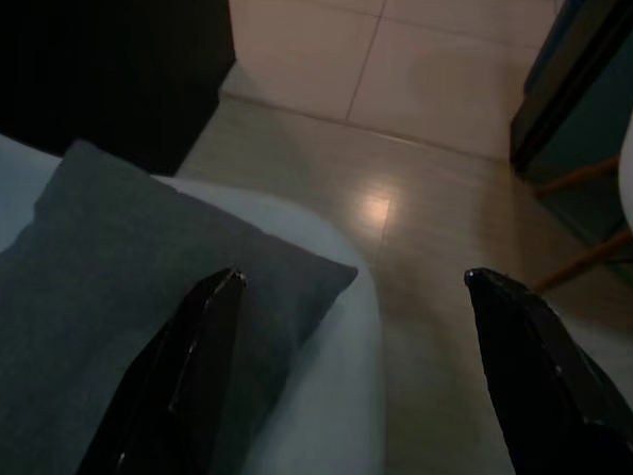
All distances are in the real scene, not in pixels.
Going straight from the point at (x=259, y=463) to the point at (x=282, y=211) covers 0.247 m.
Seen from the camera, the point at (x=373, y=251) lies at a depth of 0.964 m.
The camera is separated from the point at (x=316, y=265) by 0.391 m.
